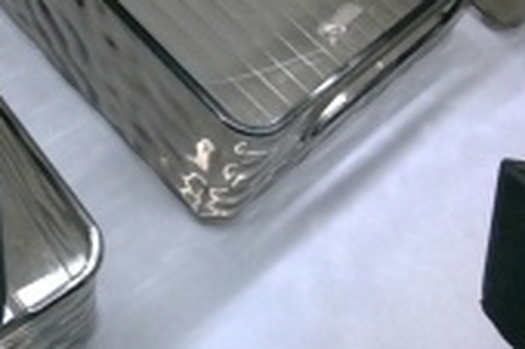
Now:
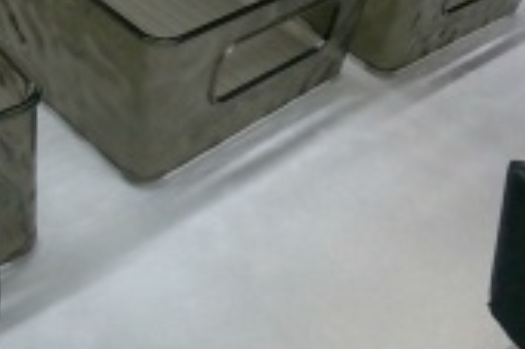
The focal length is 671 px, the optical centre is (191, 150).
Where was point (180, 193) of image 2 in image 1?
[259, 231]
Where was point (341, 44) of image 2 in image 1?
[461, 9]
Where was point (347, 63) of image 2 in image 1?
[464, 17]
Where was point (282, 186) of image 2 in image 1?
[378, 216]
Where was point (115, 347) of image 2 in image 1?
out of view
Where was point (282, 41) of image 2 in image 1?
out of view
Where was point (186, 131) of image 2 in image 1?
[270, 171]
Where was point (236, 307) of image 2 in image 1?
out of view
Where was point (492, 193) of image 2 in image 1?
out of view
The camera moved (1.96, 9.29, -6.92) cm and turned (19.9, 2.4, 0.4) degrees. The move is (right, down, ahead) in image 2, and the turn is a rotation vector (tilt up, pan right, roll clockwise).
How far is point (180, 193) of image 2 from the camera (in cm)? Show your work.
In image 1: (259, 231)
Lens distortion: small
Without the rotation = (259, 231) rotated by (-19.9, -2.4, -0.4) degrees = (238, 487)
Shift in y = 487 − 193 = 294 px
Pixels from centre = 487 − 150 = 337 px
Depth = (focal length × move down − pixels from centre × move ahead) ÷ shift = (671 × 9.29 − 337 × (-6.92)) ÷ 294 = (6233.59 − (-2332.04)) ÷ 294 = 8565.63 ÷ 294 = 29.1 cm
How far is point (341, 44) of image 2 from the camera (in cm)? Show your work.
In image 1: (461, 9)
Lens distortion: small
Without the rotation = (461, 9) rotated by (-19.9, -2.4, -0.4) degrees = (426, 243)
Shift in y = 243 − 44 = 199 px
Pixels from centre = 243 − 150 = 93 px
Depth = (focal length × move down − pixels from centre × move ahead) ÷ shift = (671 × 9.29 − 93 × (-6.92)) ÷ 199 = (6233.59 − (-643.56)) ÷ 199 = 6877.15 ÷ 199 = 34.6 cm
